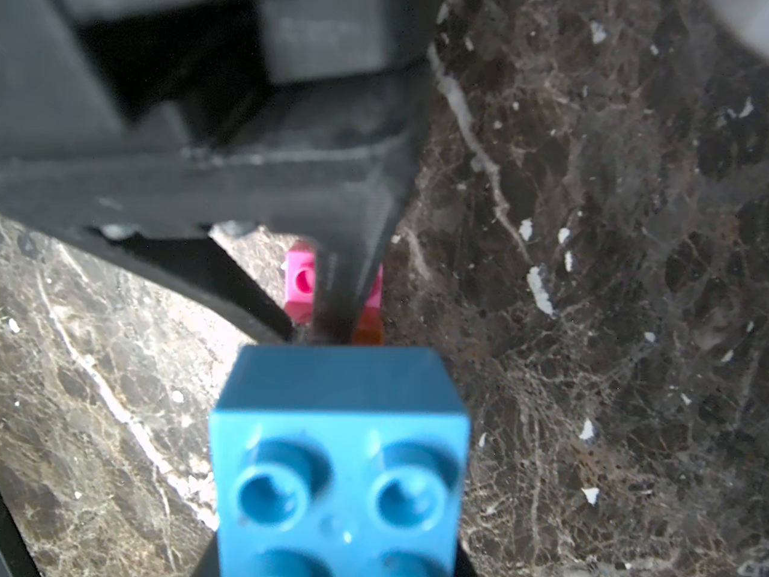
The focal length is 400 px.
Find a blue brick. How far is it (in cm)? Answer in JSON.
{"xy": [338, 428], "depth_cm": 5.1}
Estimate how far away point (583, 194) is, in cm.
13.9
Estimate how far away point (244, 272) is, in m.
0.090
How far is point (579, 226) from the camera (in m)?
0.142
